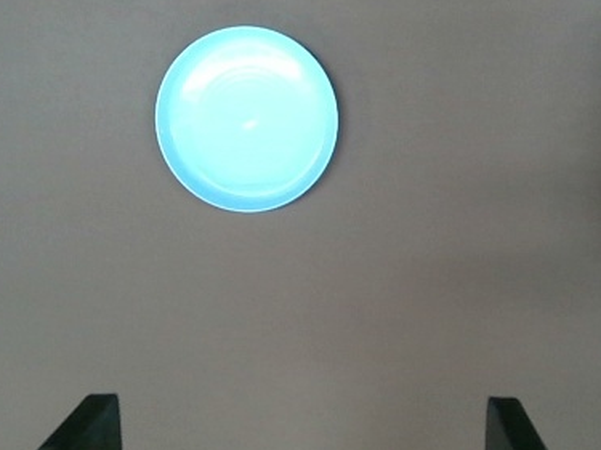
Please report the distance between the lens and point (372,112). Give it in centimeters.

approximately 62.2 cm

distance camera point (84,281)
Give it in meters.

approximately 0.696 m

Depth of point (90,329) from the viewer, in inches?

approximately 27.8 in

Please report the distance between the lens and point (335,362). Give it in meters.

approximately 0.679 m

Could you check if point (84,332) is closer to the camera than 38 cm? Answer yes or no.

no

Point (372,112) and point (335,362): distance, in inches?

approximately 10.7 in

